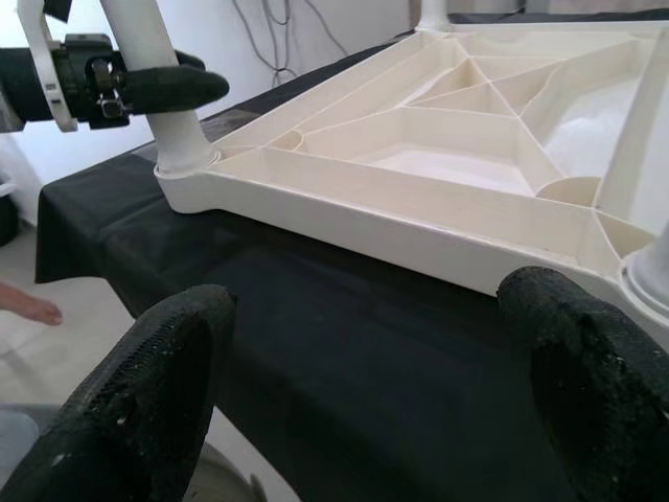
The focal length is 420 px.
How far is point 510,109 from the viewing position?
28.9 centimetres

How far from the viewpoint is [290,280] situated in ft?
0.82

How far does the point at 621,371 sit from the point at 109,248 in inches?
13.61

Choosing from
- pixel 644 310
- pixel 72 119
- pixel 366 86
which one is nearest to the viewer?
pixel 644 310

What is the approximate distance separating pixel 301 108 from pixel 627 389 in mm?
340

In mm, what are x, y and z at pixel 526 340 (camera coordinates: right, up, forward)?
(40, -19, 87)

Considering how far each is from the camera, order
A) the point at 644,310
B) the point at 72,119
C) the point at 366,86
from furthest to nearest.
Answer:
the point at 366,86
the point at 72,119
the point at 644,310

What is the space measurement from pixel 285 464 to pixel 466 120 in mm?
246

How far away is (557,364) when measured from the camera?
0.245 ft

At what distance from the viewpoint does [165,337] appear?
7.2 cm

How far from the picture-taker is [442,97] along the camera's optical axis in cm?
32.4

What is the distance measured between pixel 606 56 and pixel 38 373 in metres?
1.23

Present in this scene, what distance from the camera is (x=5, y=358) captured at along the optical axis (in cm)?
106.2

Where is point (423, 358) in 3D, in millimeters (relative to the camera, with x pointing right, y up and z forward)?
(41, -49, 192)

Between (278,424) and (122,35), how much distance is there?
272mm

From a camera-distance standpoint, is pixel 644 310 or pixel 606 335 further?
pixel 644 310

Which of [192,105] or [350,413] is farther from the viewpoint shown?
[192,105]

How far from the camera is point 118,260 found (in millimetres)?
317

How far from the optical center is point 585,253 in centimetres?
17.7

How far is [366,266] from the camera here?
246 millimetres

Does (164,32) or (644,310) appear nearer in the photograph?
(644,310)

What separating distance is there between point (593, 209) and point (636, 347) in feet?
0.42

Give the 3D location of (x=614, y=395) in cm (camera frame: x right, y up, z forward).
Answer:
(4.1, -2.2, 6.2)
